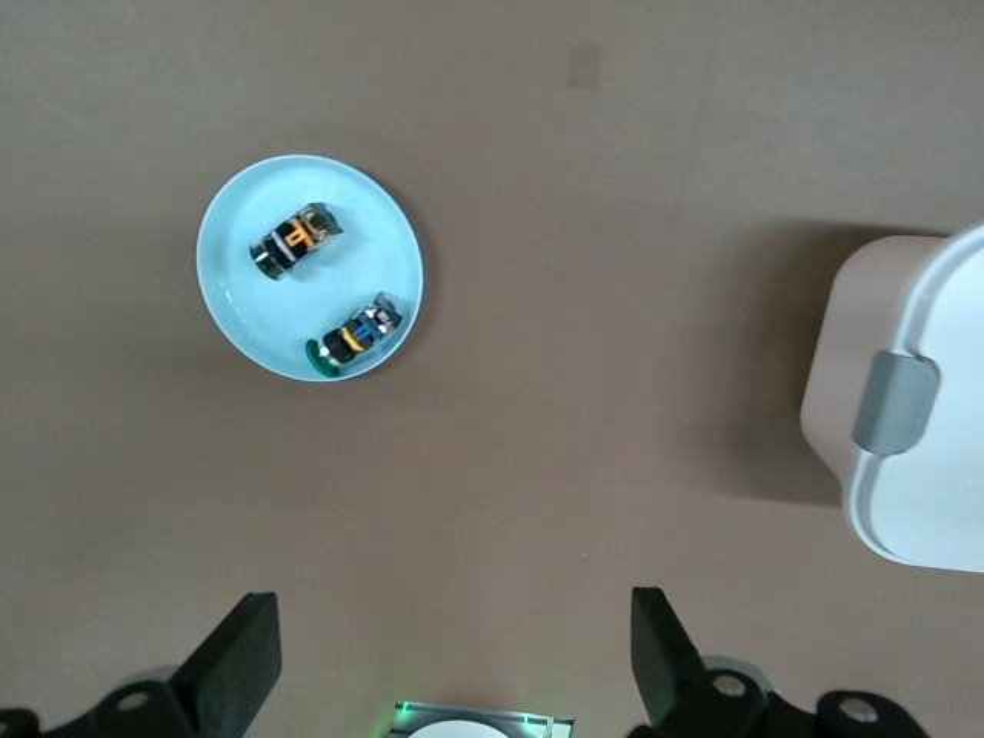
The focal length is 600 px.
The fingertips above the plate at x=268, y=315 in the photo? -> no
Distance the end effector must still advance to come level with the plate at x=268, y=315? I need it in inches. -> 14.2
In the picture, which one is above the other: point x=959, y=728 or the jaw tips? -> the jaw tips
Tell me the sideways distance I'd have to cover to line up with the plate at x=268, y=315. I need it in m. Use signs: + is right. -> -0.189
